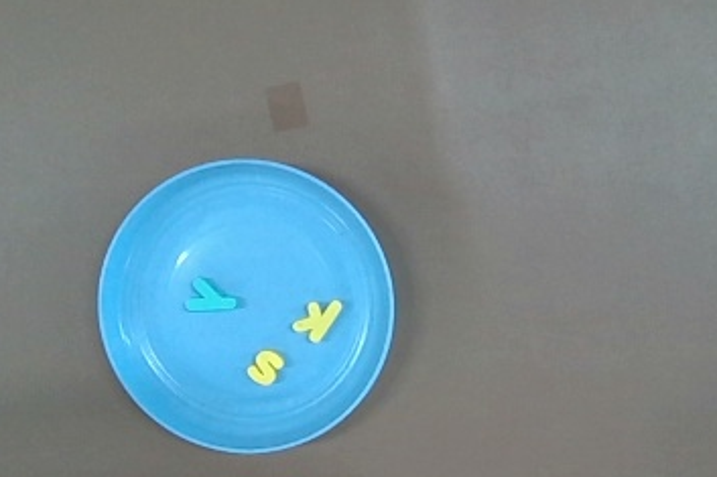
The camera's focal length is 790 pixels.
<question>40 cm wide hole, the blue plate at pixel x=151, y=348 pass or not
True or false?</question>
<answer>True</answer>
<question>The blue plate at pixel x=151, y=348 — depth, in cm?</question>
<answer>Roughly 54 cm</answer>
